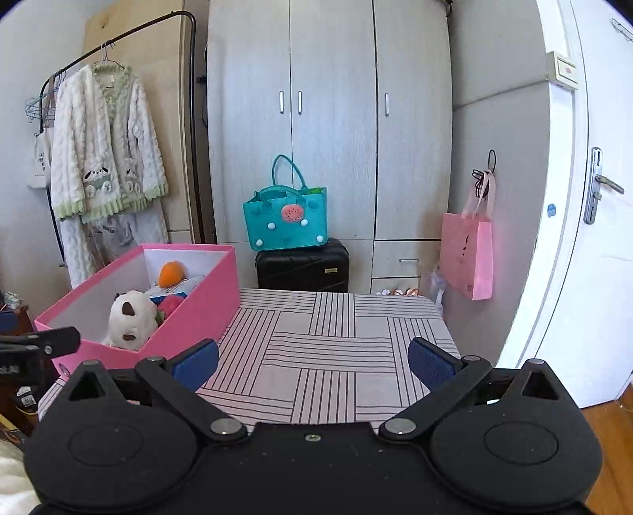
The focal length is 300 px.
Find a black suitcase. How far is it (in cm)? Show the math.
Position in the image: (302, 269)
Edges: (255, 262), (349, 266)
Span in the image = √((349 - 255)² + (266 - 262)²) = 94 px
True span ≈ 35.5 cm
Distance from the camera = focal length · true span / span in the image = 300 · 35.5 / 94 = 113.3 cm
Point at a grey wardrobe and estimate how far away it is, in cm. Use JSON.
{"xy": [332, 118], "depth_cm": 107.9}
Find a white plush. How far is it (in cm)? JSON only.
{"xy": [133, 317], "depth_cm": 33.4}
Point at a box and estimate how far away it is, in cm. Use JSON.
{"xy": [197, 313], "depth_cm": 35.6}
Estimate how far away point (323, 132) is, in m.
1.103
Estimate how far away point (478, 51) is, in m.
0.746
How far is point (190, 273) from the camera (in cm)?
51.6
